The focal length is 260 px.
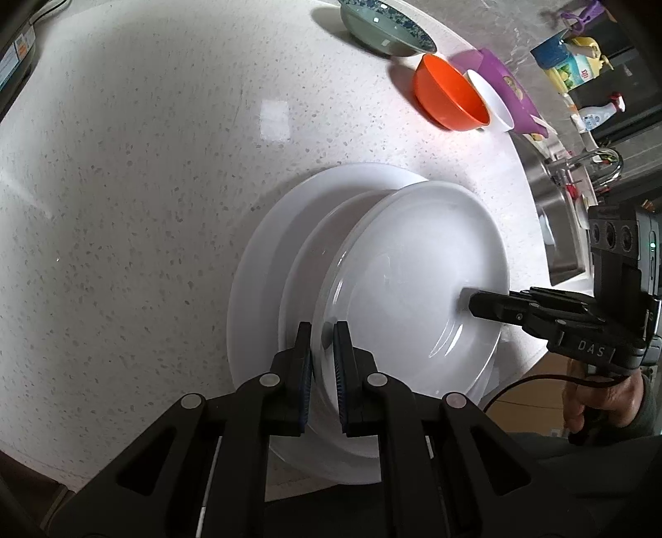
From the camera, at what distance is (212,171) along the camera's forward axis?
125 millimetres

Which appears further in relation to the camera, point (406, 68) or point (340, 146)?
point (406, 68)

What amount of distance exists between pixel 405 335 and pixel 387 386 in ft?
0.251

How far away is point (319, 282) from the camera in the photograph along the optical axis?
0.397 ft

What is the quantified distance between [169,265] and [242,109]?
0.109 metres

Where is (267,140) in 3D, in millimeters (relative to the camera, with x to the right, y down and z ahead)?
(-36, -81, 141)

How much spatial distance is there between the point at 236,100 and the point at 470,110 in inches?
11.11

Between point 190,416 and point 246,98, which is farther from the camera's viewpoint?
point 246,98

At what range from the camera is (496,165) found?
27.3 cm

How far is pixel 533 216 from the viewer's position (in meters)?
0.313

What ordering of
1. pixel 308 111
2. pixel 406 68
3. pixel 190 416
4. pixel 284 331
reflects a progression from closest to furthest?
pixel 190 416 → pixel 284 331 → pixel 308 111 → pixel 406 68

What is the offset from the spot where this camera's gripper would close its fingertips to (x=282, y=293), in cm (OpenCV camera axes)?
(-2.0, -2.5, -1.6)

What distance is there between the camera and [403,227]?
0.427ft

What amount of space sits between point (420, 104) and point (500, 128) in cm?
17.4

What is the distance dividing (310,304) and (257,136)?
0.106 meters

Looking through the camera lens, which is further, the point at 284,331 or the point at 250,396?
the point at 284,331

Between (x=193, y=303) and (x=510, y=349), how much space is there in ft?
1.034

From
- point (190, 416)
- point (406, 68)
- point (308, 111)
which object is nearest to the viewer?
point (190, 416)

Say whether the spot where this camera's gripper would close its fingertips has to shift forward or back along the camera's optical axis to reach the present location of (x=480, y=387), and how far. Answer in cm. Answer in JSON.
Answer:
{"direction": "forward", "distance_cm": 3.3}

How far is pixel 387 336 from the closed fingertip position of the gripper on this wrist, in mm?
34

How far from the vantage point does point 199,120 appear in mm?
124

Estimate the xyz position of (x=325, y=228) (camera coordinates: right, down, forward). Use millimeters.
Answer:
(-1, -22, 127)

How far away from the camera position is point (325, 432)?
0.108 m

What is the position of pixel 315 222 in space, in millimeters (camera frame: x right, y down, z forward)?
(-6, -25, 128)

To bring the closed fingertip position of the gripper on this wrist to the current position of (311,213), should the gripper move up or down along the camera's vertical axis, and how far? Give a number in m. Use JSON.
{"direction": "up", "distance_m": 0.065}

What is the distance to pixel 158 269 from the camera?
0.107 meters

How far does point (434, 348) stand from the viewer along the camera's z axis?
14.7cm
